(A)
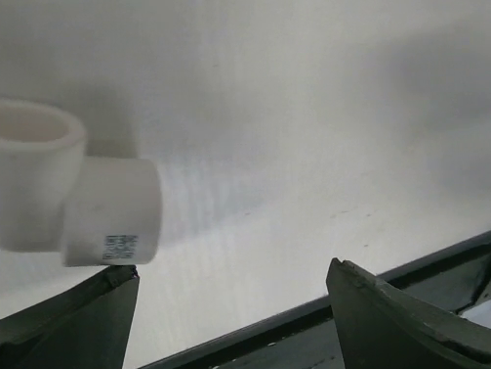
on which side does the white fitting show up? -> left
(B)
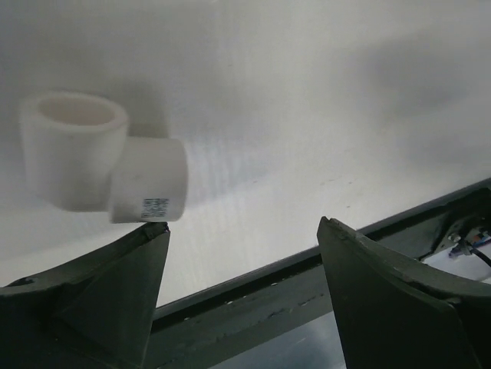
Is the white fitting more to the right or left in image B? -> left
